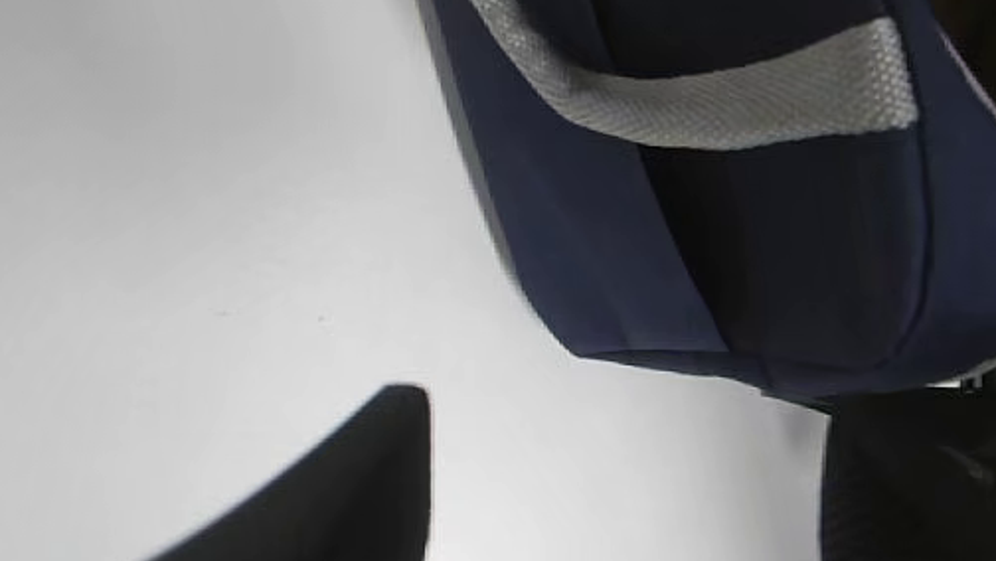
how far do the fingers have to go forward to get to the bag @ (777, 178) Roughly 3.5 inches.
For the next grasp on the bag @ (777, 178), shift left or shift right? Right for the bag @ (777, 178).
